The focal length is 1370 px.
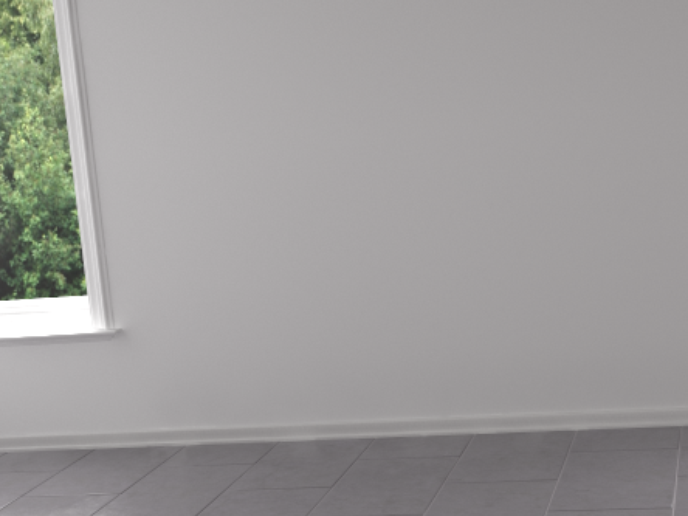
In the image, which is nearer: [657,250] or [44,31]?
[657,250]

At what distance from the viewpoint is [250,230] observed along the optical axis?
165 inches

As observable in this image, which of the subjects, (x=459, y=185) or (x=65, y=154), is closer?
(x=459, y=185)

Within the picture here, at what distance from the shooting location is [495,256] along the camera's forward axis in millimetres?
4015

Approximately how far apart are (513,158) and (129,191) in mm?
1197

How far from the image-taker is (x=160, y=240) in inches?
169

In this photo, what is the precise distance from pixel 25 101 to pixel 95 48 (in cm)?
50

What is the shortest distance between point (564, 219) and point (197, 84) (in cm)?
118

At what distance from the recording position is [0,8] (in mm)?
4606

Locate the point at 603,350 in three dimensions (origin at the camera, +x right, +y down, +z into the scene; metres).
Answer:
(0.76, 0.27, 3.97)

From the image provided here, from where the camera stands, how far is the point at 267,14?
4.09m

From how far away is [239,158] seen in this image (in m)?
4.18

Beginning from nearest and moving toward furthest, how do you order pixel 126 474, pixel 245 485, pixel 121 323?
pixel 245 485
pixel 126 474
pixel 121 323

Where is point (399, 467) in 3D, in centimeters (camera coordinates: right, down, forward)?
(15, 58, 383)

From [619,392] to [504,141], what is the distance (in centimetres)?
81

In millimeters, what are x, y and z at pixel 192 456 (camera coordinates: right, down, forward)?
(-450, 595, 4192)

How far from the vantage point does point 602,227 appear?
3917 millimetres

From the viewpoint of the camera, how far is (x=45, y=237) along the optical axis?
15.4 feet

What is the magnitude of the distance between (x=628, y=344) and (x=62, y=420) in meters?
1.81

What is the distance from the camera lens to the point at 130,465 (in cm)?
417

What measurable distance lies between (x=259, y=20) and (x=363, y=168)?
0.54 metres

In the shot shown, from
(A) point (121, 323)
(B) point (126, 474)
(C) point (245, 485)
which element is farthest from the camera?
(A) point (121, 323)

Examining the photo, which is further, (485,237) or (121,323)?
(121,323)
